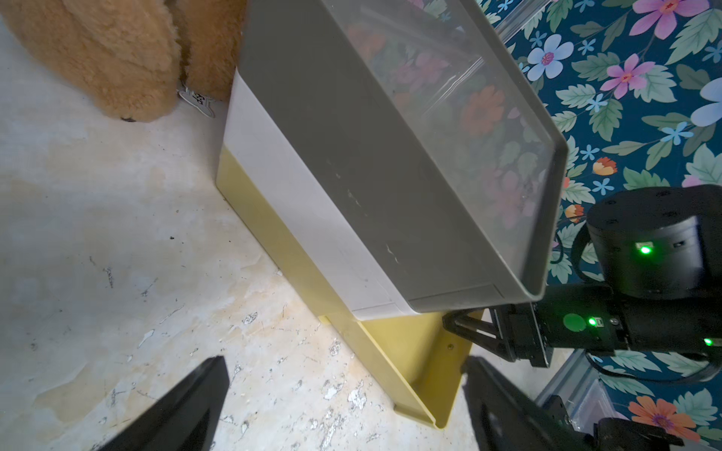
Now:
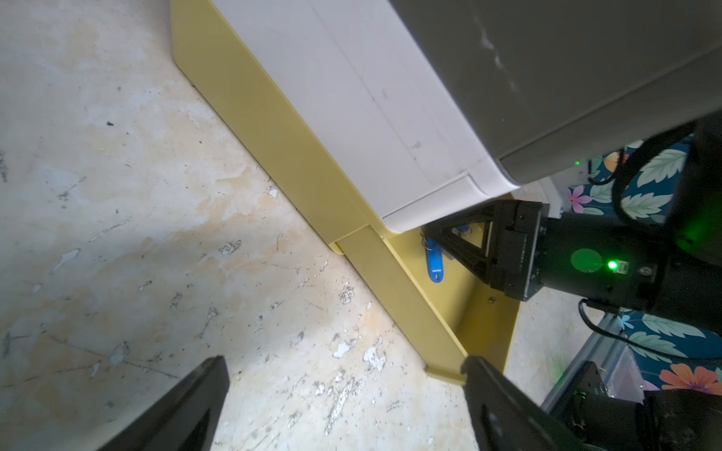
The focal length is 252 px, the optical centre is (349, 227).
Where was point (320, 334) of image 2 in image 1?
[315, 381]
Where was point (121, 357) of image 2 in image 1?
hidden
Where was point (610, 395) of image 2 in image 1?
[576, 426]
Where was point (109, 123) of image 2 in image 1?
[171, 237]
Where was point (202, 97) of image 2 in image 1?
[231, 207]
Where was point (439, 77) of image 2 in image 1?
[373, 253]
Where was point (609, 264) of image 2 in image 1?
moved
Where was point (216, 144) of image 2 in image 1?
[240, 241]
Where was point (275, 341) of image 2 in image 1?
[281, 388]
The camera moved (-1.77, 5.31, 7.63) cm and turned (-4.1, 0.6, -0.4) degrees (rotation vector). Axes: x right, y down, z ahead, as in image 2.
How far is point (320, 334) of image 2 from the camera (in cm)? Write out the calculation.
Match in image 1: (315, 381)
Lens distortion: small, but non-square pixels can throw off triangulation
Estimated depth ≈ 19.6 cm
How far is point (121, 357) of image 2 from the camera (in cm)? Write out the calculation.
Match in image 1: hidden, so can't triangulate
Estimated depth ≈ 13.6 cm
